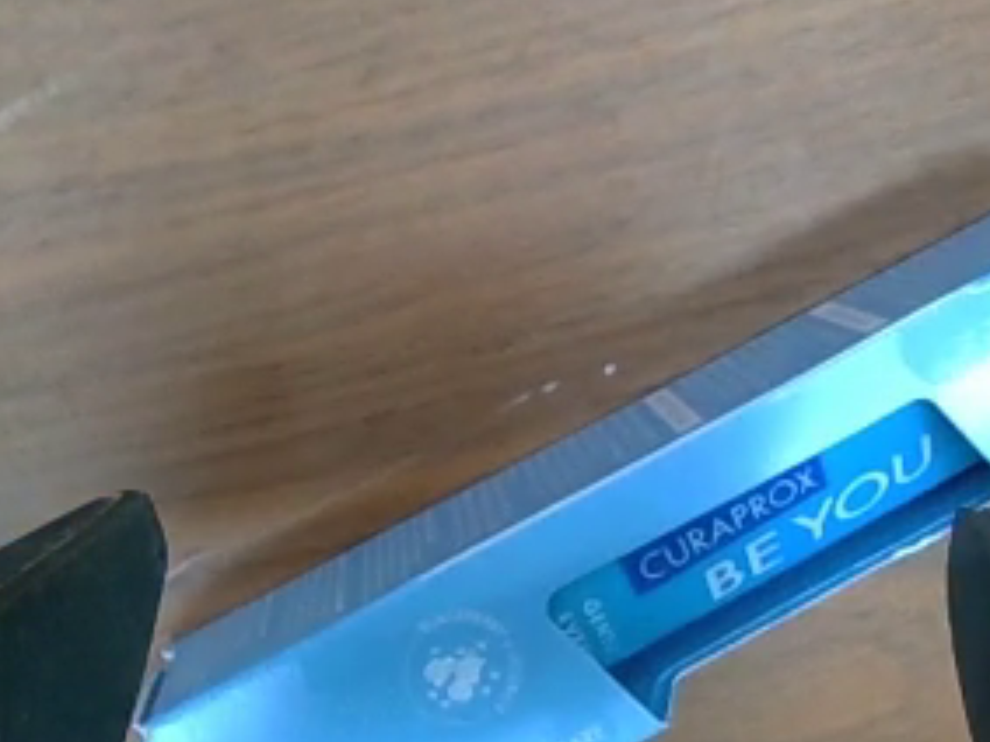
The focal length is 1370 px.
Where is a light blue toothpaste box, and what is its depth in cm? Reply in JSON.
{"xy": [442, 677], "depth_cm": 18.5}
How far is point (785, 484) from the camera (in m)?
0.194
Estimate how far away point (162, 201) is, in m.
0.203
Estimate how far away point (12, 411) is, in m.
0.202
